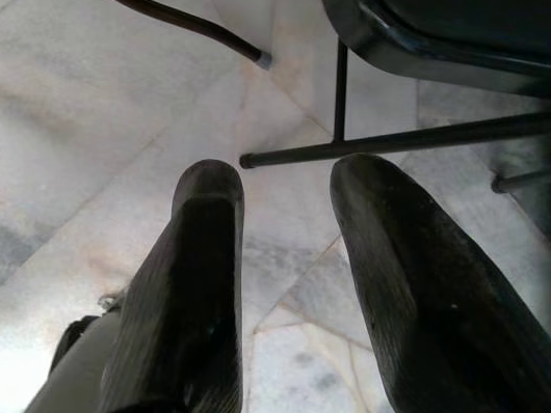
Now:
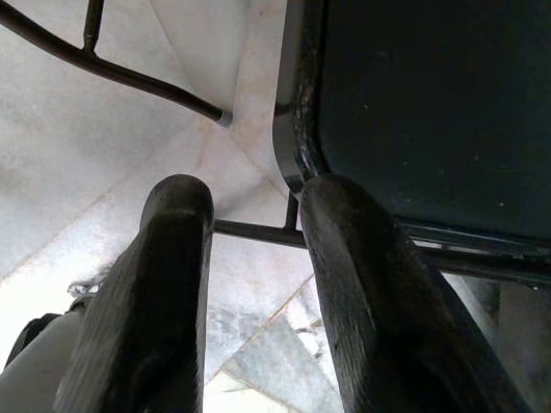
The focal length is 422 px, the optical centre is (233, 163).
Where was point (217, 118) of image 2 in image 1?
[257, 59]
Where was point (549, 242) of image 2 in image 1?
out of view
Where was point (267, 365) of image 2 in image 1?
[324, 299]
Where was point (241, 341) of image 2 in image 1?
[296, 276]
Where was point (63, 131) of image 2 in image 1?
[113, 82]
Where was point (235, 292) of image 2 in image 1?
[287, 227]
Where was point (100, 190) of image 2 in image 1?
[150, 135]
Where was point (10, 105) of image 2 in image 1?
[63, 62]
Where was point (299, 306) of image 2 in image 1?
hidden
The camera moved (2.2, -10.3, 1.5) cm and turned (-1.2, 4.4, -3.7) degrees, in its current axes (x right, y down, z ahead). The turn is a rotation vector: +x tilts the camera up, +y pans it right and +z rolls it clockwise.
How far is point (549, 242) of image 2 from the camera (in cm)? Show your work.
Match in image 1: out of view, so can't triangulate
Estimated depth ≈ 28.1 cm
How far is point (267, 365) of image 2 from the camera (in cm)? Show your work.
Match in image 1: (324, 299)
Lens distortion: small
With the camera's turn undone = (324, 299) rotated by (1.2, -4.4, 3.7) degrees = (282, 292)
Disparity in y = 292 − 365 = -73 px
Pixels from centre = 292 − 163 = 129 px
Depth = (focal length × move down − pixels from centre × move ahead) / disparity = (422 × (-10.3) − 129 × 1.5) / (-73) = (-4346.6 − 193.5) / (-73) = -4540.1 / (-73) = 62.2 cm
